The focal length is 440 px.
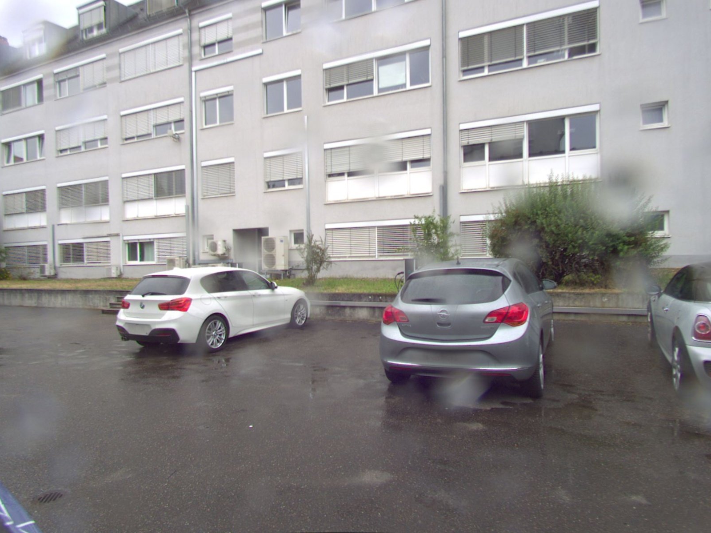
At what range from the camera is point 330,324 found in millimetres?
10349

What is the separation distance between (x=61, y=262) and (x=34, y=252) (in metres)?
2.47

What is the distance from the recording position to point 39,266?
2482 centimetres

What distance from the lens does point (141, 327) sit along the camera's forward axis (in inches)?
277

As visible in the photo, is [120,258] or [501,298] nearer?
[501,298]

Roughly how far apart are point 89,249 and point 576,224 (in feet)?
76.1

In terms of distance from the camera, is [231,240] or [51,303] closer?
[51,303]

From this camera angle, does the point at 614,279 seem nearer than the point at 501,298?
No

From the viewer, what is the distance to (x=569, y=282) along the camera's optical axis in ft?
34.8

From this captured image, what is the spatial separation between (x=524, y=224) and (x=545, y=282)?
3.96 m

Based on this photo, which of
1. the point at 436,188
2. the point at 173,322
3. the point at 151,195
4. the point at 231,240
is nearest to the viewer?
the point at 173,322

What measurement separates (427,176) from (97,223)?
1741 cm

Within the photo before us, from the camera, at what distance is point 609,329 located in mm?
8041

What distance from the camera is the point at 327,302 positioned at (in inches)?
445

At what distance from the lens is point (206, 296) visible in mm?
7379

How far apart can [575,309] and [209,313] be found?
6979 mm

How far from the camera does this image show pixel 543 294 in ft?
18.7

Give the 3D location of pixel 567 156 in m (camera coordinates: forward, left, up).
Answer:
(14.07, -6.62, 3.36)

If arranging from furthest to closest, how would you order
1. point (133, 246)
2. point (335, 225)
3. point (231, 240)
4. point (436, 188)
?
point (133, 246)
point (231, 240)
point (335, 225)
point (436, 188)

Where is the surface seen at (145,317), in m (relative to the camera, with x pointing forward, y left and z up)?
(7.06, 3.41, -0.80)

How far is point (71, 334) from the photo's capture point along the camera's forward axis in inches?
388

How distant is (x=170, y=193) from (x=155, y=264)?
3.42 meters

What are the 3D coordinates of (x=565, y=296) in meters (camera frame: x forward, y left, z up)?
(9.07, -4.21, -0.59)
